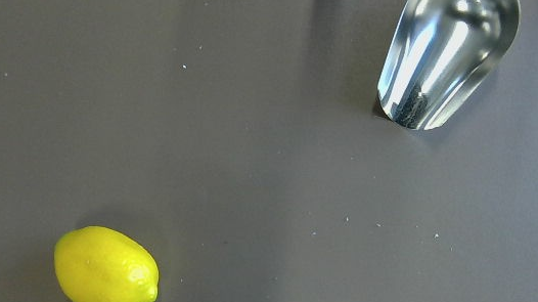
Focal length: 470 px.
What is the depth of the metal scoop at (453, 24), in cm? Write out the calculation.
Actual size ≈ 9.4 cm
Edges: (406, 1), (506, 51)
Apparent size = √((506 − 406)² + (51 − 1)²) = 112 px
Distance from the camera = focal length × actual size ÷ apparent size = 470 × 9.4 ÷ 112 = 39.4 cm
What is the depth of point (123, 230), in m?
0.416
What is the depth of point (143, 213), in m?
0.417
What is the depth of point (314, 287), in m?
0.407
